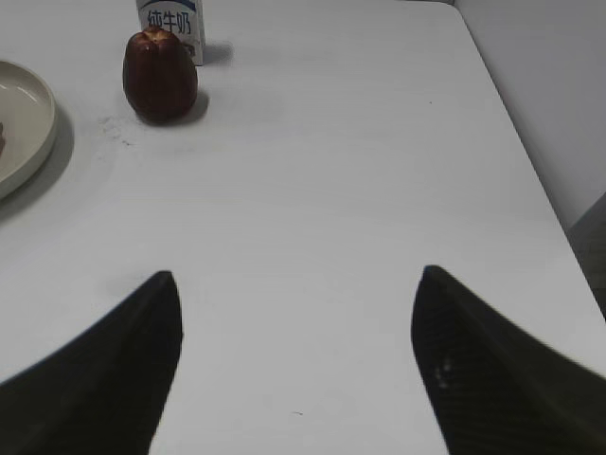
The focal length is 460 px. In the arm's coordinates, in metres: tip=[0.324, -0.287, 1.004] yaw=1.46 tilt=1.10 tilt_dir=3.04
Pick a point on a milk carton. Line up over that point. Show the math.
Milk carton: at (172, 18)
Going straight down, the gripper lands: below the picture
Error right in the picture ≈ -0.124 m
Error up in the picture ≈ 0.397 m
Picture right, in the arm's axes = (cos(yaw), sin(yaw)) = (cos(1.46), sin(1.46)) = (0.111, 0.994)
Picture up, in the arm's axes = (-sin(yaw), cos(yaw)) = (-0.994, 0.111)
Move = error right * picture right + error up * picture up = -0.124 * (0.111, 0.994) + 0.397 * (-0.994, 0.111) = (-0.408, -0.079) m
Goal = tip + move = (0.324, -0.287) + (-0.408, -0.079) = (-0.084, -0.366) m
Length of the move = sqrt((-0.408)^2 + (-0.079)^2) = 0.416 m
Lined up before the move (within 0.02 m)? 0.416 >= 0.02, so no
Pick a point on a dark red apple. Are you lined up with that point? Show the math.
Dark red apple: at (158, 77)
Going straight down, the gripper lands: below the picture
Error right in the picture ≈ -0.123 m
Error up in the picture ≈ 0.304 m
Picture right, in the arm's axes = (cos(yaw), sin(yaw)) = (cos(1.46), sin(1.46)) = (0.111, 0.994)
Picture up, in the arm's axes = (-sin(yaw), cos(yaw)) = (-0.994, 0.111)
Move = error right * picture right + error up * picture up = -0.123 * (0.111, 0.994) + 0.304 * (-0.994, 0.111) = (-0.316, -0.089) m
Goal = tip + move = (0.324, -0.287) + (-0.316, -0.089) = (0.008, -0.376) m
Length of the move = sqrt((-0.316)^2 + (-0.089)^2) = 0.328 m
Lined up (within 0.02 m)? 0.328 >= 0.02, so no
